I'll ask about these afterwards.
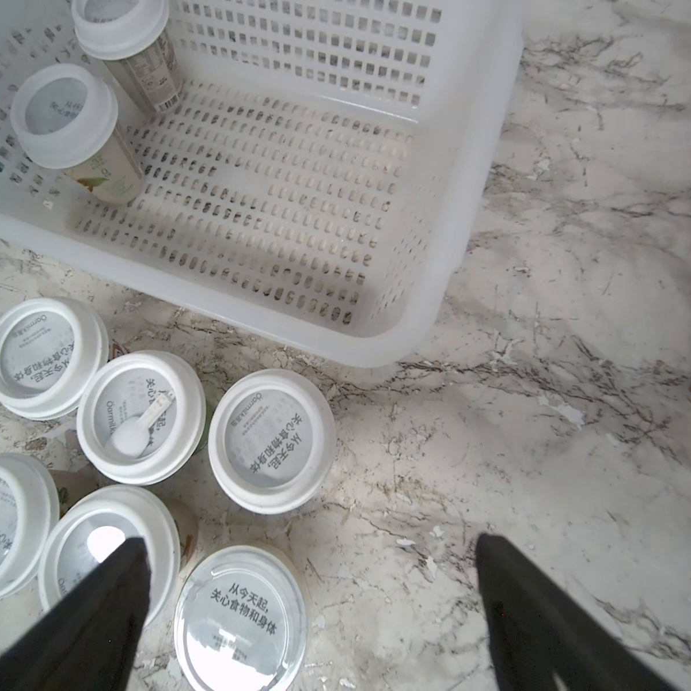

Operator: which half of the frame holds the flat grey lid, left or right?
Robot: Left
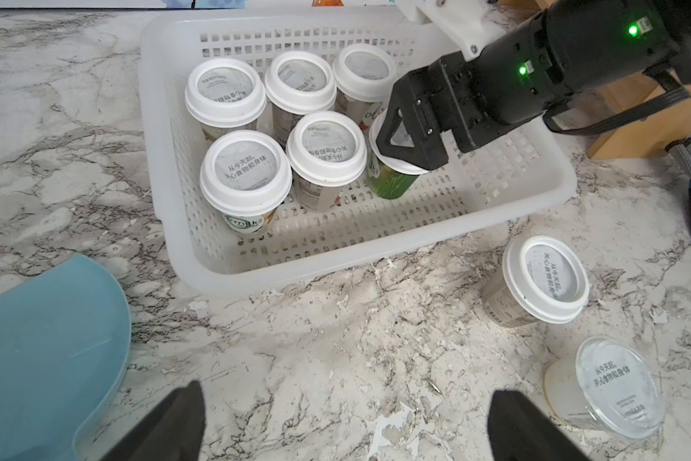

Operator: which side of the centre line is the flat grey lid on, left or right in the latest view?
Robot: Right
